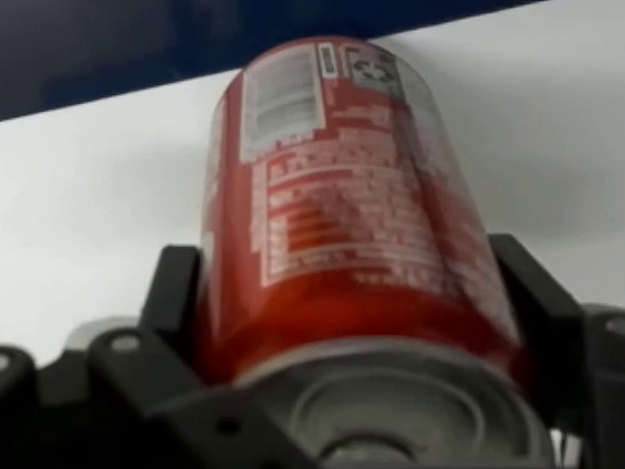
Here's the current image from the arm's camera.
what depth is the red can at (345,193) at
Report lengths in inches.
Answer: Estimated at 6 inches.
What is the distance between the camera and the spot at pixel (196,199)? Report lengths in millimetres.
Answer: 233 millimetres or so.
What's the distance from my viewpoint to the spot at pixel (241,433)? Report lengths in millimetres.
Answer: About 91 millimetres.
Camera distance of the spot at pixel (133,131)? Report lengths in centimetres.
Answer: It's about 21 centimetres away.
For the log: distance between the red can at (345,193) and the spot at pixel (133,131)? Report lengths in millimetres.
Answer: Roughly 89 millimetres in a straight line.
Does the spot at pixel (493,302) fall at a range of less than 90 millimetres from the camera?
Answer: No
